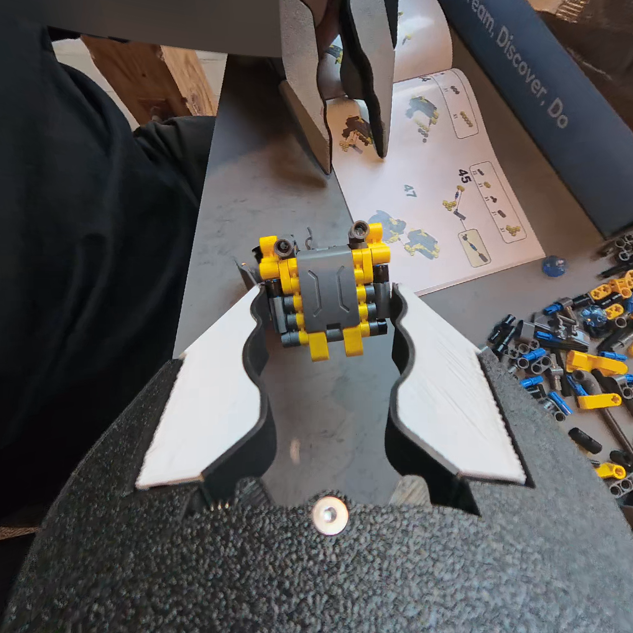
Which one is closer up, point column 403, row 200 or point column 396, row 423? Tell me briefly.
Pretty sure it's point column 396, row 423.
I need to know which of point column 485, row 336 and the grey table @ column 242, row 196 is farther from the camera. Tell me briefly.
It's the grey table @ column 242, row 196.
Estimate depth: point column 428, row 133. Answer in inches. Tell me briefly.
Approximately 9.3 inches.
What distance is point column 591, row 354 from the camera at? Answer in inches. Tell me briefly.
About 7.7 inches from the camera.
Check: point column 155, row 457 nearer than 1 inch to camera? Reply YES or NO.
NO.
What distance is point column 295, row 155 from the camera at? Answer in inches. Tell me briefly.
Depth: 10.0 inches.
